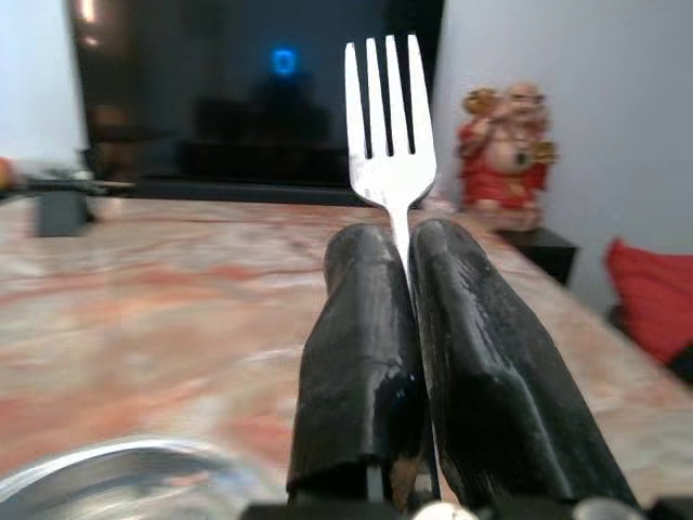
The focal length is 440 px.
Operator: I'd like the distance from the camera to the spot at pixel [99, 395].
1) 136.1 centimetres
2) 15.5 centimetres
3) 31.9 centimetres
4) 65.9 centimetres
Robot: 3
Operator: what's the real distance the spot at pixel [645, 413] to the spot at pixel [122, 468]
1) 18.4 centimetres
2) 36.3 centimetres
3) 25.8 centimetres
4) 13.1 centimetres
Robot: 2
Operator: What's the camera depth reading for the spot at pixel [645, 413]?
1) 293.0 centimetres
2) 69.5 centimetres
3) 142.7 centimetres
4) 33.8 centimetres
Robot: 4
